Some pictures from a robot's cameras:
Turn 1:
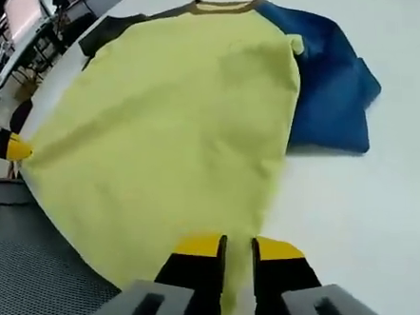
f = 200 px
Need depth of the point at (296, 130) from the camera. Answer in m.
0.134 metres
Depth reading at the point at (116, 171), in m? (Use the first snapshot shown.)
0.177 metres
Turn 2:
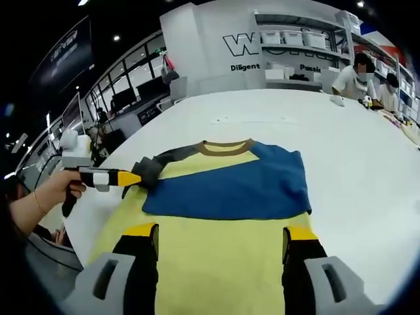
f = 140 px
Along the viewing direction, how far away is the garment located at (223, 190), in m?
0.232 metres
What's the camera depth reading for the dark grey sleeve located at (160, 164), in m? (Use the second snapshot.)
0.311 metres
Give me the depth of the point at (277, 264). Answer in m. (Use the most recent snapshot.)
0.122 metres
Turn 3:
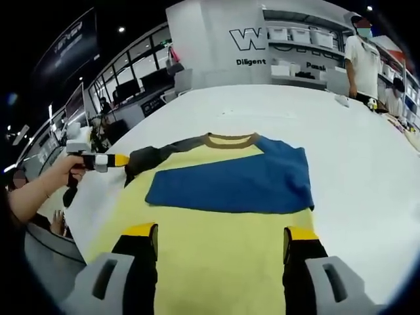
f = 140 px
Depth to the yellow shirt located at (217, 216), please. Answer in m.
0.192 metres
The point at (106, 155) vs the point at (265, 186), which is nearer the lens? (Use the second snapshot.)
the point at (265, 186)
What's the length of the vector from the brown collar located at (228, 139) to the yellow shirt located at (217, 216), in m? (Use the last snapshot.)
0.202 metres
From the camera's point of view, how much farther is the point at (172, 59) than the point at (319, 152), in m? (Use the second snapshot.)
1.689 metres
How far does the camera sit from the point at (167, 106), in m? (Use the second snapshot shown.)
2.124 metres
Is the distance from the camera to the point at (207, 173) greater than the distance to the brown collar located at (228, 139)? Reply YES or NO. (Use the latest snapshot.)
NO
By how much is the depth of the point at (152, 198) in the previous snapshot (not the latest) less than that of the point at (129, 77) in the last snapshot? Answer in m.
2.762 metres
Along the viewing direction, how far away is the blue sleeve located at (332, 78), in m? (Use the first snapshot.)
0.132 metres
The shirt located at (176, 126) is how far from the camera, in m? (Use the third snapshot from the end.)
0.176 metres
